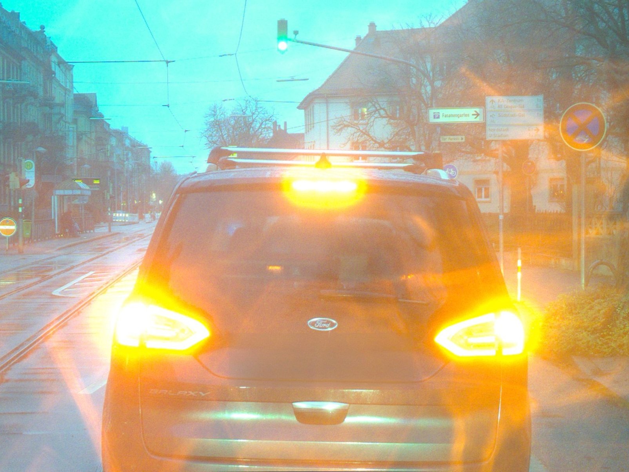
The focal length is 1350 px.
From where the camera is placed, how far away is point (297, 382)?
17.0 feet

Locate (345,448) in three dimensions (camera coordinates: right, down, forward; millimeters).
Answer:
(118, 799, 5099)

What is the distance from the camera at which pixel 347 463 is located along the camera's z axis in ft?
16.7

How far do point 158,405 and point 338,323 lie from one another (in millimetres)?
762

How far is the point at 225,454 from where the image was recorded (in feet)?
16.8

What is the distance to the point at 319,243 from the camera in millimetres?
5244

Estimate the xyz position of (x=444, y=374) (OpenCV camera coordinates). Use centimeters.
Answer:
(50, 53, 519)

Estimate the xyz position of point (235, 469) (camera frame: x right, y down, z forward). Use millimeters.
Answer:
(-304, 885, 5160)

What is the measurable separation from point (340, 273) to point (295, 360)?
371mm

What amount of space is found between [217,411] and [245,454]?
196 mm

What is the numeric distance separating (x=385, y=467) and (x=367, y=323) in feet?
1.78

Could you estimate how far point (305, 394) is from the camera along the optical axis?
515cm

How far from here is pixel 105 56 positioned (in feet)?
154

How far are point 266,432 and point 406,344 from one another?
63 cm

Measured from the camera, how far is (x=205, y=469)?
5165 millimetres

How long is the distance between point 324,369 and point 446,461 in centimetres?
58

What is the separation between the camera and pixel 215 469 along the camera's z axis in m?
5.16

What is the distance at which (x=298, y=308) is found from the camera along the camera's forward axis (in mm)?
5198
